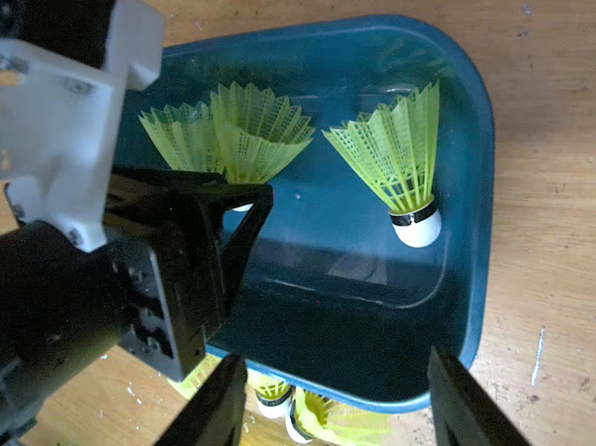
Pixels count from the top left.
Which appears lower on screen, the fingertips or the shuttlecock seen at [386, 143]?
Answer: the fingertips
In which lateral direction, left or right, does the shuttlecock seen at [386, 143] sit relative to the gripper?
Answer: right
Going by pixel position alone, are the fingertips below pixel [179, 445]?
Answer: no
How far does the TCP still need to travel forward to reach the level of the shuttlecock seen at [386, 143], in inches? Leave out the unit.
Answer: 3.3
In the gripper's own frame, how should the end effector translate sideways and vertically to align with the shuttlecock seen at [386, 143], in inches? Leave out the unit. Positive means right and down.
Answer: [1.1, -1.5]
